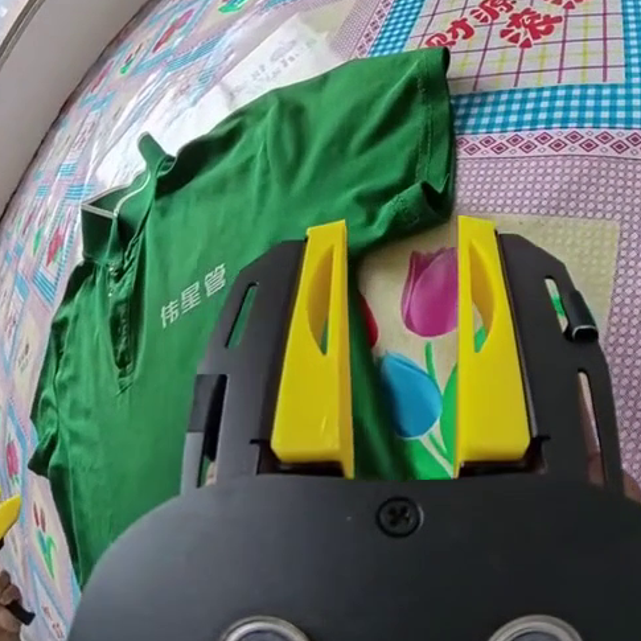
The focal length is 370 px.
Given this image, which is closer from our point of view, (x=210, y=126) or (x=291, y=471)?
(x=291, y=471)

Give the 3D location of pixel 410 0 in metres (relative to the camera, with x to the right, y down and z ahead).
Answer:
(0.073, -0.310, 0.267)

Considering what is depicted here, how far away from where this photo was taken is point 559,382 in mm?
64

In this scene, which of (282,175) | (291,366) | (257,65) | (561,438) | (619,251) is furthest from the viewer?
(257,65)

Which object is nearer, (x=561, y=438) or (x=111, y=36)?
(x=561, y=438)

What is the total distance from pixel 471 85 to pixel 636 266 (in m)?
0.172

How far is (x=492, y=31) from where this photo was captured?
0.206 meters

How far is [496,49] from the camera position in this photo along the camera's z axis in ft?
0.664

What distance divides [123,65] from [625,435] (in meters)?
1.378

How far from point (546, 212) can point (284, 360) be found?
174mm

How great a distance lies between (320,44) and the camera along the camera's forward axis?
0.336 m

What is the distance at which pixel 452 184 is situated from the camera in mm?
212

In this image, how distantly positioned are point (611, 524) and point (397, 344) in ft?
0.603

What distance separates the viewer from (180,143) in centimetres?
46.9

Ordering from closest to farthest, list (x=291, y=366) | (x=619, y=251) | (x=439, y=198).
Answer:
(x=291, y=366) → (x=619, y=251) → (x=439, y=198)

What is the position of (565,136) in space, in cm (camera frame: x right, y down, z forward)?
(14.2, -10.5, 16.7)

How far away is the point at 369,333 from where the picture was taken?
23.5 centimetres

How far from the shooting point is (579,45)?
0.530 ft

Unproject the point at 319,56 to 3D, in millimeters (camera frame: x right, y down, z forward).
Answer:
(-15, -275, 331)

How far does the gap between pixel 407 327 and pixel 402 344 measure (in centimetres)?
1.1

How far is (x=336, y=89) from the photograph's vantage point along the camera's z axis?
0.266m

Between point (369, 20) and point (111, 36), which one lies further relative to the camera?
point (111, 36)
